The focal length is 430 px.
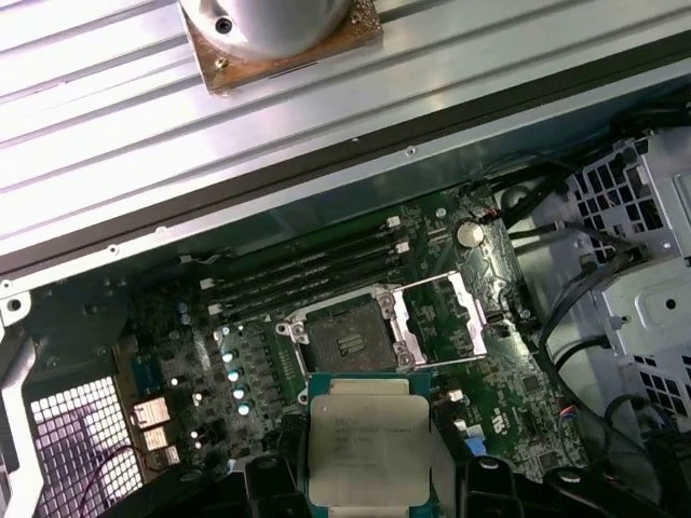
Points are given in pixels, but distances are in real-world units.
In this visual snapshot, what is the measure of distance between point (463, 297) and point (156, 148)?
27.9cm

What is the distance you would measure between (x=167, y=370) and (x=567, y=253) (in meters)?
0.33

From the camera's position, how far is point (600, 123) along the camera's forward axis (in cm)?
29.3

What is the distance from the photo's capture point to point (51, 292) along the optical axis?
215 millimetres

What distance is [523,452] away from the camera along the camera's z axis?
1.055ft

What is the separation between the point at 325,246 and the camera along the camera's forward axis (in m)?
0.33

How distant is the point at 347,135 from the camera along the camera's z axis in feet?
1.18

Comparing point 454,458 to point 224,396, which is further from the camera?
point 224,396

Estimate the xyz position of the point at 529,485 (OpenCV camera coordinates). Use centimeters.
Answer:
(4.7, 5.6, 10.7)

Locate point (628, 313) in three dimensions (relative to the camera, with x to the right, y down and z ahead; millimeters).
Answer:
(166, 29, 247)

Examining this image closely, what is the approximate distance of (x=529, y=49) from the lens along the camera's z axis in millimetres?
361

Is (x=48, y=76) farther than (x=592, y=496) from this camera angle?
Yes

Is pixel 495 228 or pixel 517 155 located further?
pixel 495 228

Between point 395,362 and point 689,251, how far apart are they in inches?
7.79

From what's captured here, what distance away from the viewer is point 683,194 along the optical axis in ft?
0.83

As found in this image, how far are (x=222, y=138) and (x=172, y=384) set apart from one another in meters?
0.20

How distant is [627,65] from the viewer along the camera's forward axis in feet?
0.61
